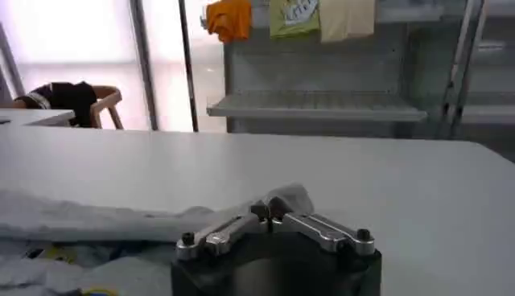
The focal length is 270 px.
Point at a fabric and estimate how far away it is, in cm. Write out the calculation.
Pixel: (348, 15)
Endpoints: (320, 21), (374, 21)
Size in the image = 374 - 320 = 54 px
Actual size ≈ 19.2 cm
Distance = focal length * actual size / size in the image = 270 * 19.2 / 54 = 96.0 cm
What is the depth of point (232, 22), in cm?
104.3
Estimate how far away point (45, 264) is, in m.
0.258
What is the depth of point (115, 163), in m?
0.499
